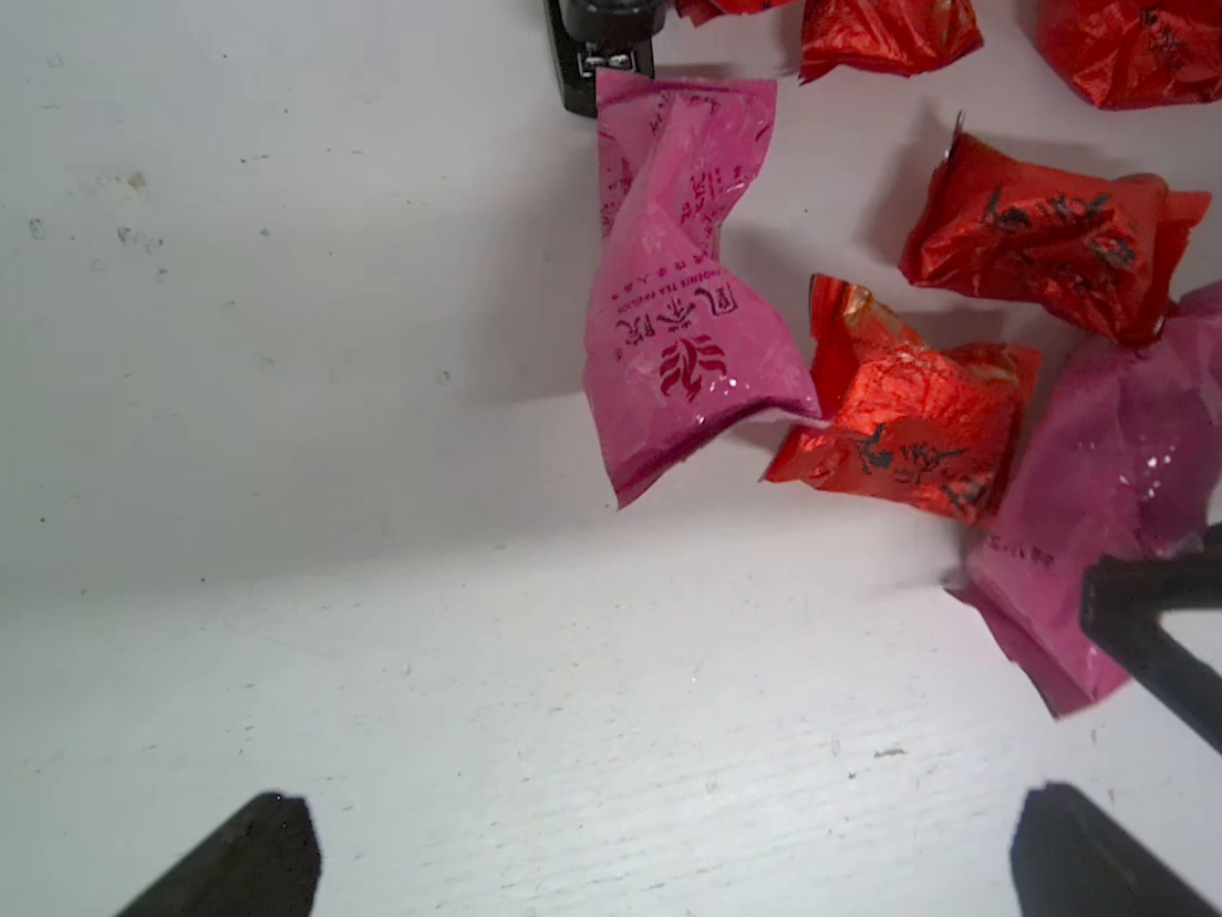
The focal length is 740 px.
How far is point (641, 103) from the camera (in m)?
0.20
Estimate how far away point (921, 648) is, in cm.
23.4
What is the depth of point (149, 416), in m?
0.20
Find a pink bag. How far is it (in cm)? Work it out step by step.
Location: (1137, 435)
Opposite edges: (1023, 668), (1218, 283)
Apparent span = √((1218 - 1023)² + (668 - 283)²) = 432 px
Real span ≈ 11.6 cm
Distance from the camera = focal length · real span / apparent span = 740 · 11.6 / 432 = 19.9 cm
